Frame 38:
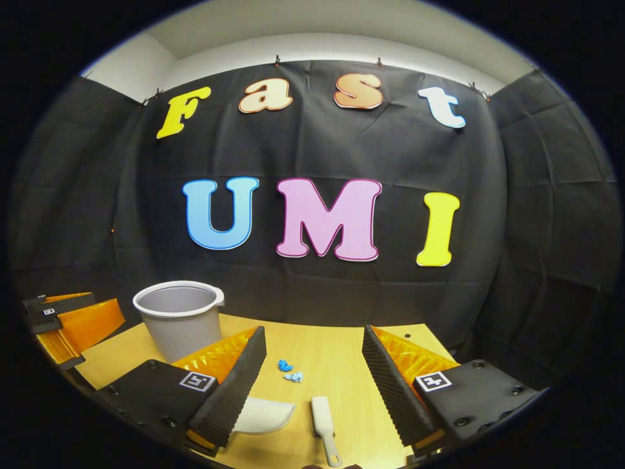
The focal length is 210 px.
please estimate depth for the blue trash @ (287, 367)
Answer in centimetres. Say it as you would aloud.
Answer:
Forty-four centimetres.
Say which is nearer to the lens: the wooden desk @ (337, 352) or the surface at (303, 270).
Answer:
The wooden desk @ (337, 352).
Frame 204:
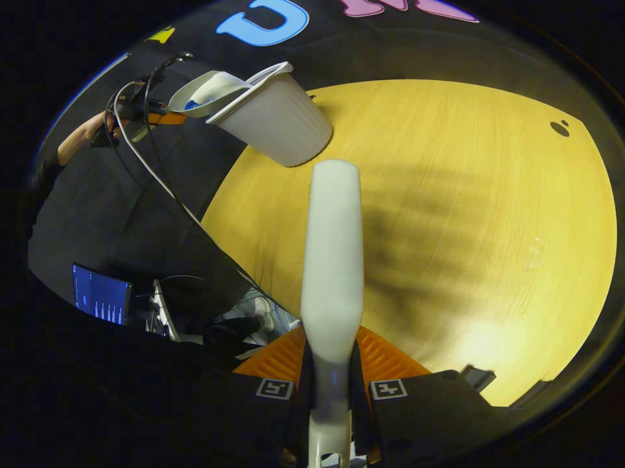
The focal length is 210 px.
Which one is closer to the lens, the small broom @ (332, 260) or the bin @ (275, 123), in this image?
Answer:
The small broom.
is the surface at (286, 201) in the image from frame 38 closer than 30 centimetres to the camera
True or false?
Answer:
False.
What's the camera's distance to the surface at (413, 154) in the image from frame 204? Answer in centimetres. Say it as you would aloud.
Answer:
Thirty-two centimetres.
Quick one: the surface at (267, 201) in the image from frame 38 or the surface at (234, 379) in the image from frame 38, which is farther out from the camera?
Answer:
The surface at (267, 201) in the image from frame 38.
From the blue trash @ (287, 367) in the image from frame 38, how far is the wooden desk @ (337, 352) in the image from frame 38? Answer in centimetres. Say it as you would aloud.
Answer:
Seventeen centimetres.
